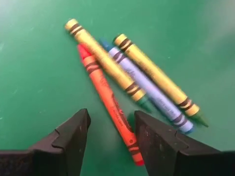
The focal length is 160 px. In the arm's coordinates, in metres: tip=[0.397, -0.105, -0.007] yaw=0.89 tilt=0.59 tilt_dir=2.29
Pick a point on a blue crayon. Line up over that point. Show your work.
Blue crayon: pixel (149, 90)
Spot straight below the gripper: (110, 116)
Error right in the image ~ 0.025 m
Error up in the image ~ 0.017 m
Image right, in the arm's axes = (cos(yaw), sin(yaw)) = (cos(0.89), sin(0.89)) = (0.629, 0.777)
Image up, in the arm's axes = (-sin(yaw), cos(yaw)) = (-0.777, 0.629)
Move = error right * image right + error up * image up = 0.025 * (0.629, 0.777) + 0.017 * (-0.777, 0.629) = (0.003, 0.030) m
Target = tip + move = (0.397, -0.105) + (0.003, 0.030) = (0.400, -0.075) m
Distance to move = sqrt(0.003**2 + 0.030**2) = 0.030 m
Lined up to begin with (within 0.02 m)? 0.030 >= 0.02, so no
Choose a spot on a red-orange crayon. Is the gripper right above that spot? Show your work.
Red-orange crayon: pixel (109, 99)
Spot straight below the gripper: (110, 116)
Error right in the image ~ -0.002 m
Error up in the image ~ 0.011 m
Image right, in the arm's axes = (cos(yaw), sin(yaw)) = (cos(0.89), sin(0.89)) = (0.629, 0.777)
Image up, in the arm's axes = (-sin(yaw), cos(yaw)) = (-0.777, 0.629)
Move = error right * image right + error up * image up = -0.002 * (0.629, 0.777) + 0.011 * (-0.777, 0.629) = (-0.010, 0.005) m
Target = tip + move = (0.397, -0.105) + (-0.010, 0.005) = (0.387, -0.100) m
Distance to move = sqrt((-0.010)**2 + 0.005**2) = 0.011 m
Lined up (within 0.02 m)? 0.011 < 0.02, so yes
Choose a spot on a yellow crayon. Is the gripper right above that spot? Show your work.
Yellow crayon: pixel (105, 61)
Spot straight below the gripper: (110, 116)
Error right in the image ~ -0.005 m
Error up in the image ~ 0.037 m
Image right, in the arm's axes = (cos(yaw), sin(yaw)) = (cos(0.89), sin(0.89)) = (0.629, 0.777)
Image up, in the arm's axes = (-sin(yaw), cos(yaw)) = (-0.777, 0.629)
Move = error right * image right + error up * image up = -0.005 * (0.629, 0.777) + 0.037 * (-0.777, 0.629) = (-0.032, 0.019) m
Target = tip + move = (0.397, -0.105) + (-0.032, 0.019) = (0.365, -0.086) m
Distance to move = sqrt((-0.032)**2 + 0.019**2) = 0.037 m
Lined up (within 0.02 m)? 0.037 >= 0.02, so no
